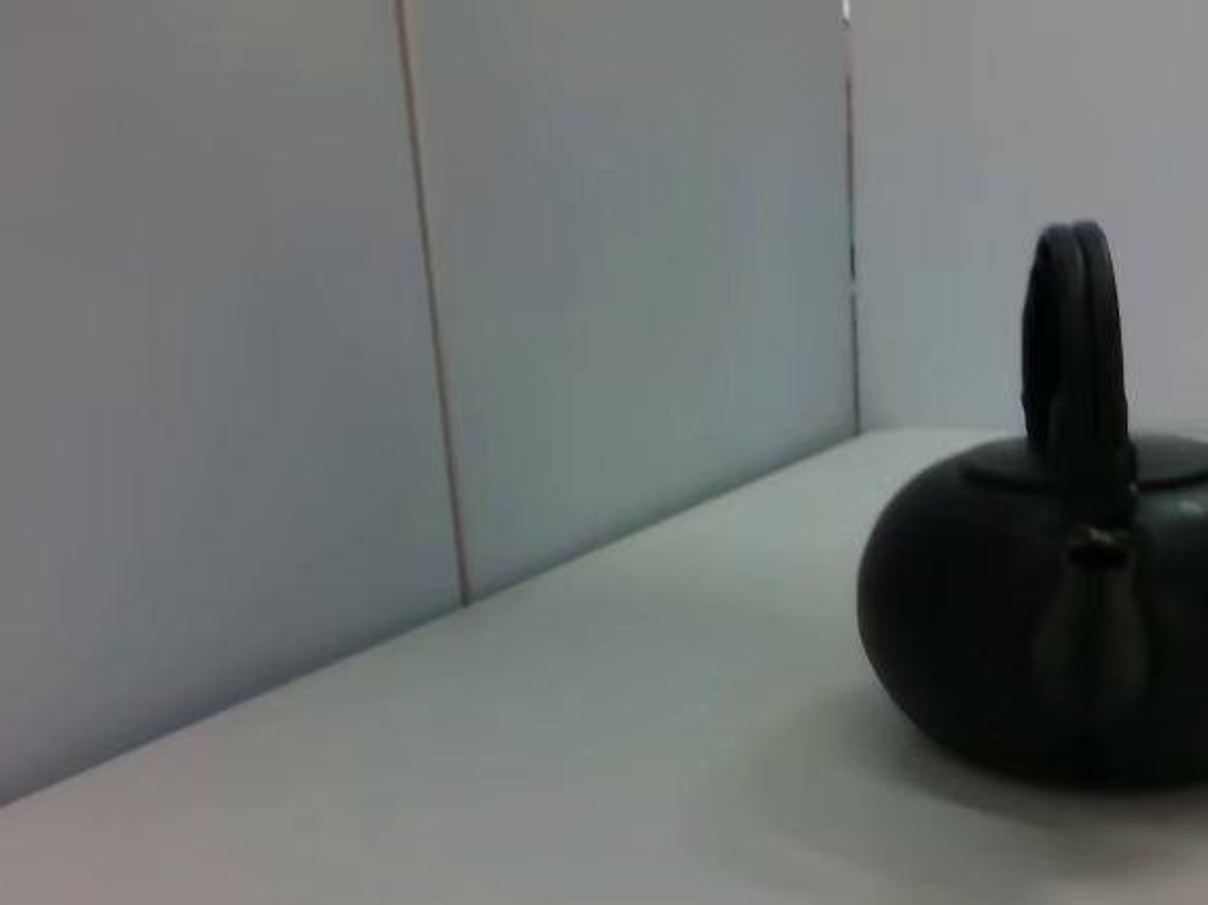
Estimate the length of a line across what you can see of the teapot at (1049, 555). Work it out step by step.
Actual span ≈ 15.4 cm
Edge pixels: (1049, 227), (1049, 781)
Span in the image = 781 - 227 = 554 px
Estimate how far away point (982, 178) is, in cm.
79.9
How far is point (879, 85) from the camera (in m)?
0.820
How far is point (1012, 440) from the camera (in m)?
0.400
